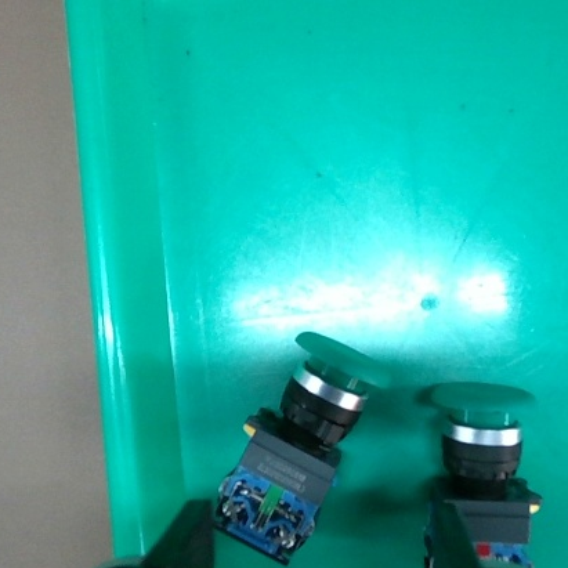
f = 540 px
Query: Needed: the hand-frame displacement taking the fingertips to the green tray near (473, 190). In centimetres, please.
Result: Right: 5.7 cm, up: 11.1 cm, forward: 6.7 cm
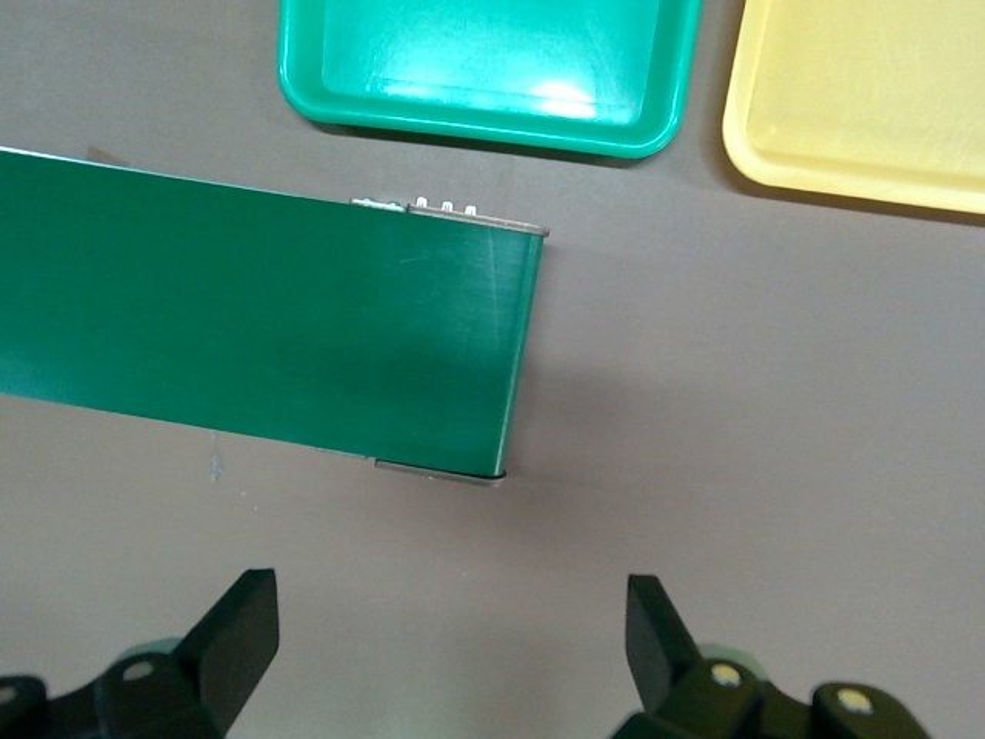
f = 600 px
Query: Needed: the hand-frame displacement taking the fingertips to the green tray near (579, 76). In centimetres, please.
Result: Right: 6.7 cm, up: 22.3 cm, forward: 24.4 cm
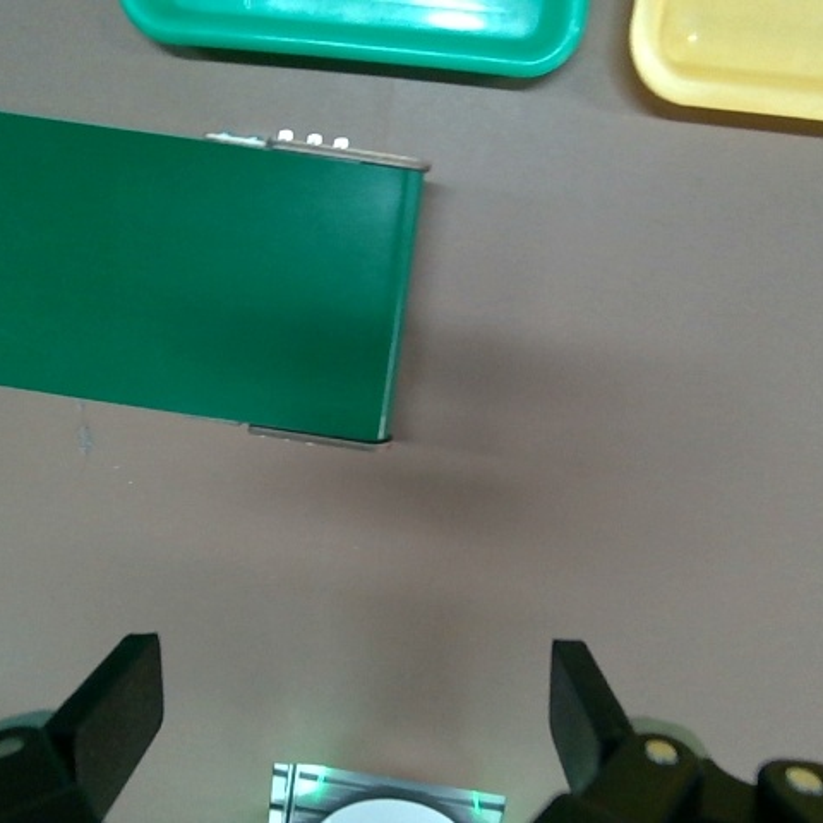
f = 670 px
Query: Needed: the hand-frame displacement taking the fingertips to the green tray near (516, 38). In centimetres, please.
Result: Right: 7.6 cm, up: 24.5 cm, forward: 23.5 cm
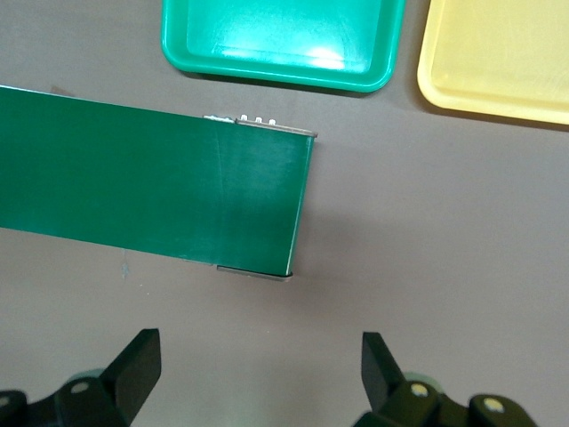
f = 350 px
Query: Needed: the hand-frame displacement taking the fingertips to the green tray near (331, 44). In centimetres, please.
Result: Right: 6.3 cm, up: 22.4 cm, forward: 24.5 cm
